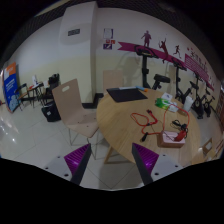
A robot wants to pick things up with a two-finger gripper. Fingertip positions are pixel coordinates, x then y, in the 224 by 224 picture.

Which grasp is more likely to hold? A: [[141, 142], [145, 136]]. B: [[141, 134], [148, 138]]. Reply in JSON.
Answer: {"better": "B", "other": "finger_hits_object"}

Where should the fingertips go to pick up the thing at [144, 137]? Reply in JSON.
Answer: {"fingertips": [[141, 134], [148, 138]]}

